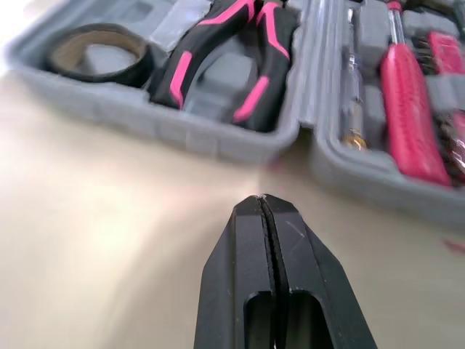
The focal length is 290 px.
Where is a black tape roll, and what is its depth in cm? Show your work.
Pixel: (65, 52)
Endpoints: (48, 47), (153, 58)
Size in pixels = sqrt((153 - 48)^2 + (58 - 47)^2) = 106 px
Actual size ≈ 4.3 cm
Distance from the camera = focal length * actual size / size in pixels = 290 * 4.3 / 106 = 11.8 cm
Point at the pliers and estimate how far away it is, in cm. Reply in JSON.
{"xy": [228, 16], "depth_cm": 13.8}
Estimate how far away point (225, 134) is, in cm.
10.1
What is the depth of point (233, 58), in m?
0.136
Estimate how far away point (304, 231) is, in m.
0.071
